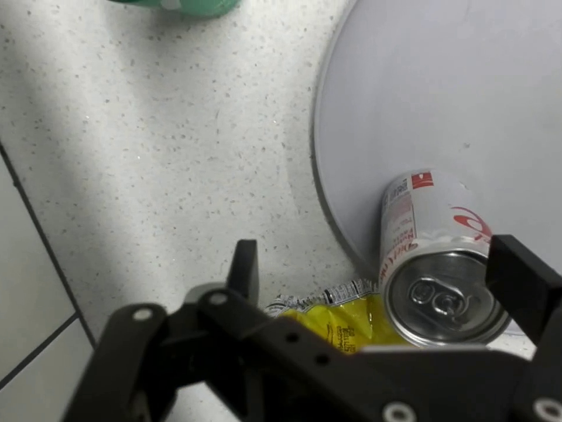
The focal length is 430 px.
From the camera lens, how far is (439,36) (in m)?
0.235

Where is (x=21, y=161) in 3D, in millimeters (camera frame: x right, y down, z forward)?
(-196, -38, 330)

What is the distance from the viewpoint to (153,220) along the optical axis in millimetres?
325

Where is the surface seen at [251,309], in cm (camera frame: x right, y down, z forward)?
(-0.7, 2.5, 10.7)

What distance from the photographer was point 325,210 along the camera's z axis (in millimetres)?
293

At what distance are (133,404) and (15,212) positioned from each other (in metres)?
0.310

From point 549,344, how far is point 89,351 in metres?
0.384

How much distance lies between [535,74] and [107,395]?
10.02 inches

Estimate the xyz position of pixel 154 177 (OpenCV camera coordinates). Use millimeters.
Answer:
(-91, -24, 311)

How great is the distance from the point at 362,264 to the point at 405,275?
115 mm

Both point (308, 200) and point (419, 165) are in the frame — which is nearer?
point (419, 165)

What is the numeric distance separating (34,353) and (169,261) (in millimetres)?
121

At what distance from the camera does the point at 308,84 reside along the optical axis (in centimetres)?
26.4

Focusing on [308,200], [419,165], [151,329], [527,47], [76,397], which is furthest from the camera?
[308,200]

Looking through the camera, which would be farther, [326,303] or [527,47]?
[326,303]

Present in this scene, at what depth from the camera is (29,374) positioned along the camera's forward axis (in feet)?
1.055

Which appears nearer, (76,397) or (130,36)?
(76,397)

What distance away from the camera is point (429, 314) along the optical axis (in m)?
0.195

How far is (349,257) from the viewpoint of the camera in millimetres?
303

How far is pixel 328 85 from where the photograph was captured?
24.9 centimetres

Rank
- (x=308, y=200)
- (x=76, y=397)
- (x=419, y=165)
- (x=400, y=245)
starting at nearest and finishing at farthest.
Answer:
(x=76, y=397), (x=400, y=245), (x=419, y=165), (x=308, y=200)

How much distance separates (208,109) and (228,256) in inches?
4.31

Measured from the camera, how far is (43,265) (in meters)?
0.350
